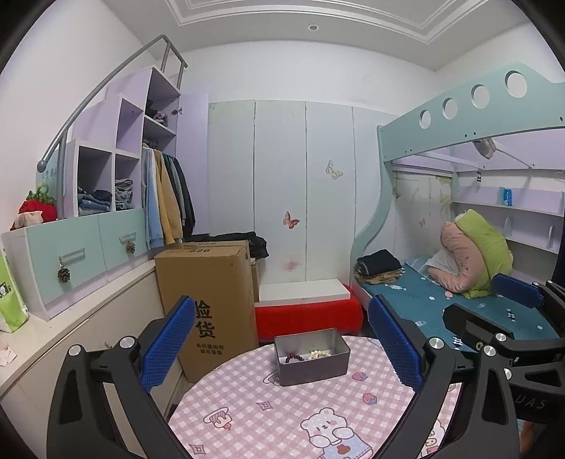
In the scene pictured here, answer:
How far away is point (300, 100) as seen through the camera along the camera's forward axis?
4.982 ft

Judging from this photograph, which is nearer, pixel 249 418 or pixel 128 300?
pixel 249 418

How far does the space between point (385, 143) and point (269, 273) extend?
4.684 ft

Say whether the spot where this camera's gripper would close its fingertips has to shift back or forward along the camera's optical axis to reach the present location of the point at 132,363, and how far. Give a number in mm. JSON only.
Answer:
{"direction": "back", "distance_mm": 74}

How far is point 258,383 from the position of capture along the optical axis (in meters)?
0.374

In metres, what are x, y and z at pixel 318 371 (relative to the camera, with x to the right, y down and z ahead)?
(0.069, 0.267, 0.370)

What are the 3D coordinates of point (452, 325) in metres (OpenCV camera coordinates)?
(0.105, 0.055, 0.098)

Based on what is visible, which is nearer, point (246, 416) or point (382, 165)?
point (246, 416)

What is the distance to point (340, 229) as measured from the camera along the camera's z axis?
1720mm

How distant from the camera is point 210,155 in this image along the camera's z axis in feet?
5.071

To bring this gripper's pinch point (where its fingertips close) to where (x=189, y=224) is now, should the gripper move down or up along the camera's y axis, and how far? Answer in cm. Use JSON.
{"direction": "up", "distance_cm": 12.3}

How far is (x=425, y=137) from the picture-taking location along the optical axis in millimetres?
1004

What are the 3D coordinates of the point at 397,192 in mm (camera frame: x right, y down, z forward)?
(981, -383, 1683)

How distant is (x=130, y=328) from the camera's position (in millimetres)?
676

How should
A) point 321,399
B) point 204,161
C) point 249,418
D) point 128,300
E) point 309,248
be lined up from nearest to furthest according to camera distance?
point 249,418 → point 321,399 → point 128,300 → point 204,161 → point 309,248

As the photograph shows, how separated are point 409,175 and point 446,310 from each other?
1949mm

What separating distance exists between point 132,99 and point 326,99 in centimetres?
144.7

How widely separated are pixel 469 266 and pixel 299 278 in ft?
4.360

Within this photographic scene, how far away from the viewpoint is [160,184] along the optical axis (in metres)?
1.067

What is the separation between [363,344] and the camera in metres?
0.482

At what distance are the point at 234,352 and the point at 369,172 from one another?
1.618 metres

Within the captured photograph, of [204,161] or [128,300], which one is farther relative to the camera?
[204,161]

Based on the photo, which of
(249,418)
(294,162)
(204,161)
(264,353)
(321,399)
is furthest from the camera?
(294,162)

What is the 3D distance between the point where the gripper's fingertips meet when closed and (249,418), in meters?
0.328

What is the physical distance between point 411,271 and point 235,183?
64.29 inches

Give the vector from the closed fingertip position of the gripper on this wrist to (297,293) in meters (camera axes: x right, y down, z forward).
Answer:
(0.096, 0.373, 1.407)

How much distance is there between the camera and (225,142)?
153.8 cm
